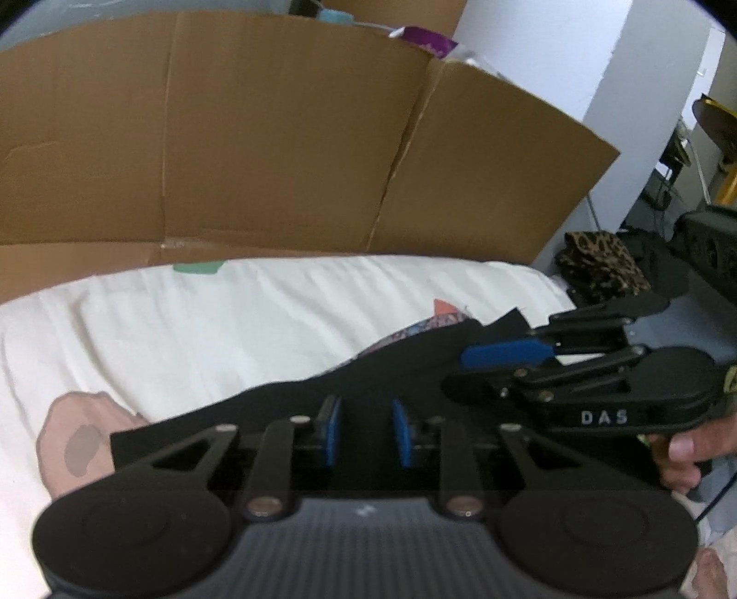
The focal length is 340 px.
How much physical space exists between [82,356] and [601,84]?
1.804 ft

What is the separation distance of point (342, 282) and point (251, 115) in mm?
171

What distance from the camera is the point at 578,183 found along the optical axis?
30.4cm

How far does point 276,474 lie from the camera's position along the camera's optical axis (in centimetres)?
6.5

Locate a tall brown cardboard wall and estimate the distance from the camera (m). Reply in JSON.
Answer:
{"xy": [258, 138], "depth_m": 0.263}

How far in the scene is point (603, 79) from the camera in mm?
249

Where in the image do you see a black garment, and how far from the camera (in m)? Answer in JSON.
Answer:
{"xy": [285, 396], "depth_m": 0.151}

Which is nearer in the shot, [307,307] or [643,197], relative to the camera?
[307,307]

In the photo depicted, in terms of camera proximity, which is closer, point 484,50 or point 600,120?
point 600,120

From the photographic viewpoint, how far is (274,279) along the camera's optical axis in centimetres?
26.5

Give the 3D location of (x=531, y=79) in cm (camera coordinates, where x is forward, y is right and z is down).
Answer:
(34.3, 22.1, -31.9)

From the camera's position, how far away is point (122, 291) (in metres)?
0.209

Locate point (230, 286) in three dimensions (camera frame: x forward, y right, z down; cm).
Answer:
(24.7, -10.9, -2.1)

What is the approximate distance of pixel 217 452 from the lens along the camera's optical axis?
0.237ft

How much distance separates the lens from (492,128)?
0.849ft

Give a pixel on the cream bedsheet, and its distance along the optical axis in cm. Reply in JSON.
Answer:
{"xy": [221, 317], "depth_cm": 22.4}

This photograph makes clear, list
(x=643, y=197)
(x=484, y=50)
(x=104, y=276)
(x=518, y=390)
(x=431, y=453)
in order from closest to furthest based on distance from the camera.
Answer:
(x=431, y=453)
(x=518, y=390)
(x=104, y=276)
(x=484, y=50)
(x=643, y=197)

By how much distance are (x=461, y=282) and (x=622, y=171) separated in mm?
318

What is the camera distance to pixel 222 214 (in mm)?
307

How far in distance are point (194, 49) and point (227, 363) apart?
26.3 cm
